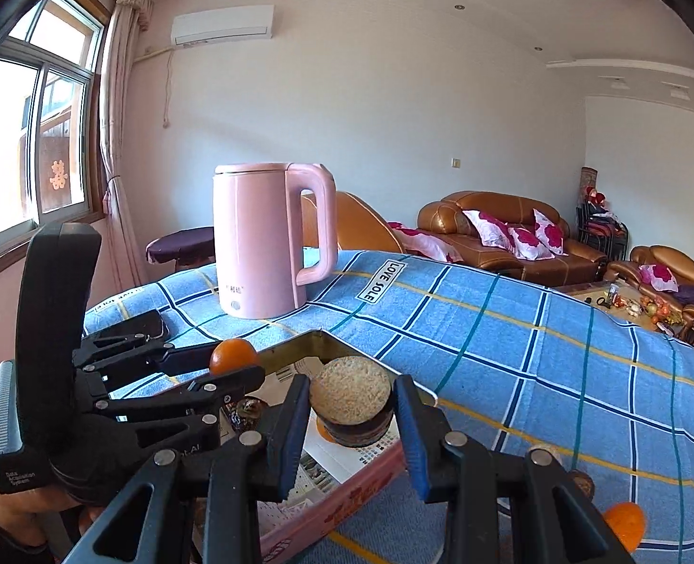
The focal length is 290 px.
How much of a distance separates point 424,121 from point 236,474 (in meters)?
2.772

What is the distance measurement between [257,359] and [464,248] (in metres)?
1.966

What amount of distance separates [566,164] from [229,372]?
14.308ft

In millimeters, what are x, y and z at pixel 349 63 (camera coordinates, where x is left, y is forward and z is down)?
(-16, 1928, -1828)

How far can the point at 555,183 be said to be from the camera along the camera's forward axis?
9.489ft

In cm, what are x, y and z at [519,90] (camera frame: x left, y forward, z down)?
(-192.9, 237.0, -225.0)

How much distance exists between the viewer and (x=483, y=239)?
2.031 meters

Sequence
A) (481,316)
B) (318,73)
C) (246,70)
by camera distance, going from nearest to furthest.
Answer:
1. (481,316)
2. (246,70)
3. (318,73)

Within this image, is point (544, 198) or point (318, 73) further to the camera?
point (544, 198)

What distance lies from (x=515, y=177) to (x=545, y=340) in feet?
10.411

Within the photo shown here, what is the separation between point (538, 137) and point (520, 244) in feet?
5.736

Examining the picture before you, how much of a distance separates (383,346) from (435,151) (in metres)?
2.547

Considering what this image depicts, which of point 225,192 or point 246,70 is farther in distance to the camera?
point 246,70

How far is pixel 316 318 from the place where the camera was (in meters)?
0.396

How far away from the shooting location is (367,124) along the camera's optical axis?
7.109 ft

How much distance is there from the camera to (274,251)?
0.383 m

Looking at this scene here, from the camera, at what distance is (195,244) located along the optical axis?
1593 mm

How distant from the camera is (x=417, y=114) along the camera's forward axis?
2236mm

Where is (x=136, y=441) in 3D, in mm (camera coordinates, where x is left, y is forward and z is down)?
(86, 82, 62)

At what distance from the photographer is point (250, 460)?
0.063 meters

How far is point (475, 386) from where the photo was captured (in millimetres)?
262

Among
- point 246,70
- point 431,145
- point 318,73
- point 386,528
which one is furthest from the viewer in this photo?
point 431,145
